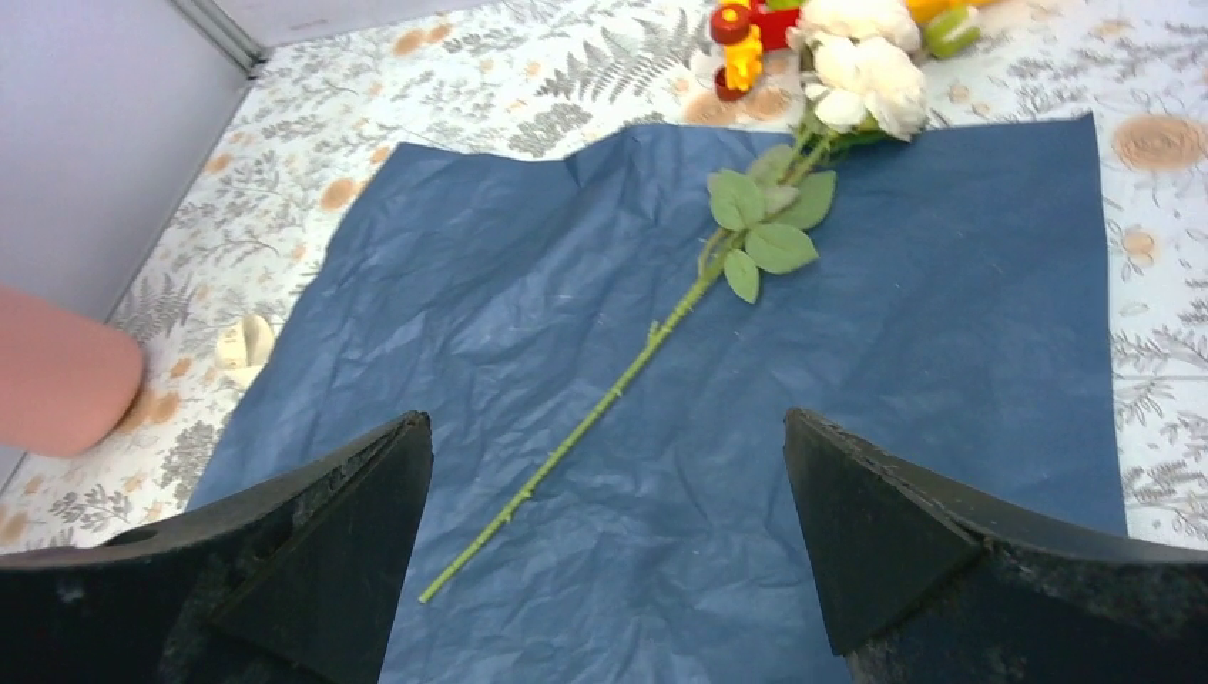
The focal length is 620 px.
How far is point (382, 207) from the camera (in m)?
0.50
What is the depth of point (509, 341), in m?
0.41
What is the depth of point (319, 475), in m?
0.10
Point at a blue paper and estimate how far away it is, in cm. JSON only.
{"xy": [509, 264], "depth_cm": 44.2}
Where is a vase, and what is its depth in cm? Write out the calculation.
Location: (69, 356)
Edges: (71, 312), (71, 456)
Span in pixels = 456 - 312 = 144 px
Physical span ≈ 12.5 cm
Depth = focal length * physical span / span in pixels = 620 * 12.5 / 144 = 53.8 cm
